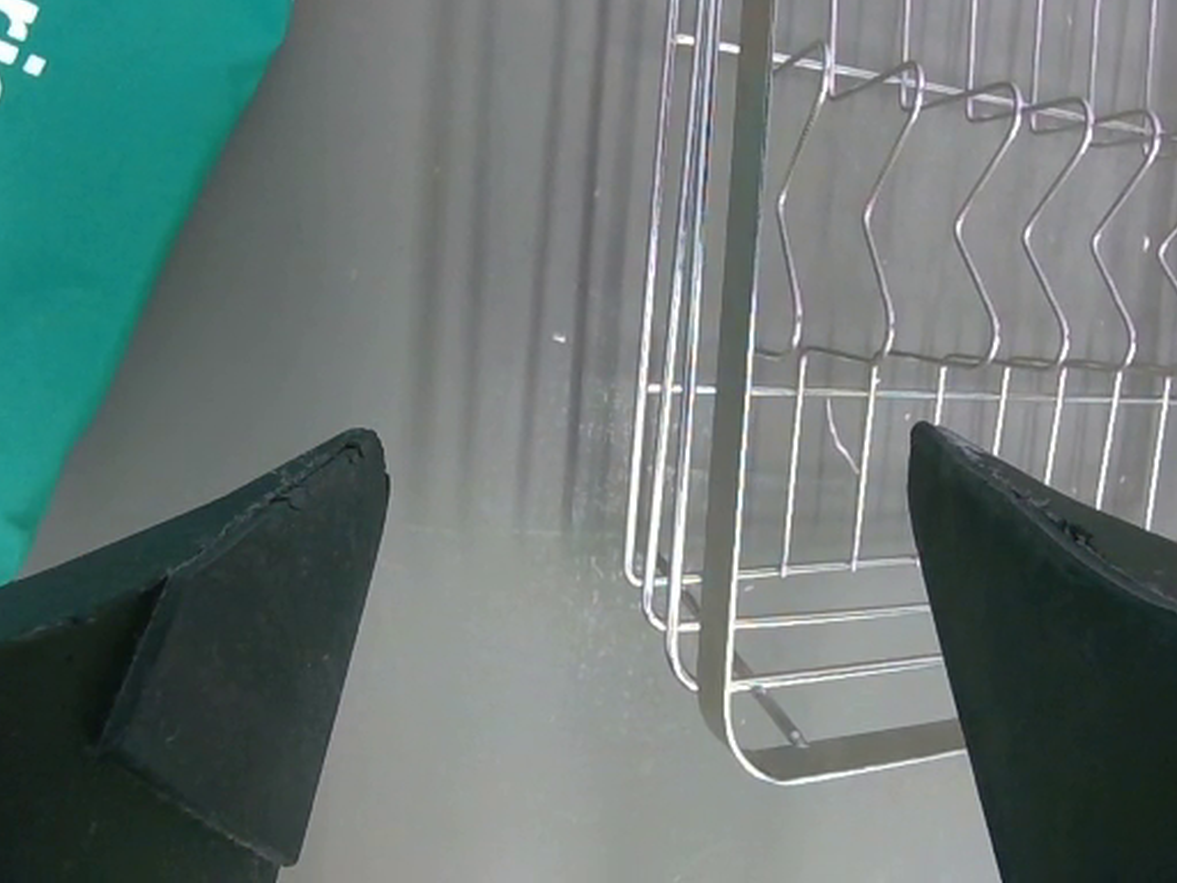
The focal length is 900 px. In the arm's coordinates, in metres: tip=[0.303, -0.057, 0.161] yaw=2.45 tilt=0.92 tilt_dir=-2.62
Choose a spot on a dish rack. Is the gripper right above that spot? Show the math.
Dish rack: pixel (1017, 37)
Going straight down, the gripper lands at: (458, 381)
Offset right in the image ≈ 0.224 m
Offset up in the image ≈ 0.129 m
Image right, in the arm's axes = (cos(yaw), sin(yaw)) = (cos(2.45), sin(2.45)) = (-0.770, 0.638)
Image up, in the arm's axes = (-sin(yaw), cos(yaw)) = (-0.638, -0.770)
Move = offset right * image right + offset up * image up = 0.224 * (-0.770, 0.638) + 0.129 * (-0.638, -0.770) = (-0.255, 0.044) m
Target = tip + move = (0.303, -0.057) + (-0.255, 0.044) = (0.048, -0.013) m
Length of the move = sqrt((-0.255)^2 + 0.044^2) = 0.259 m
Lined up (within 0.02 m)? 0.259 >= 0.02, so no
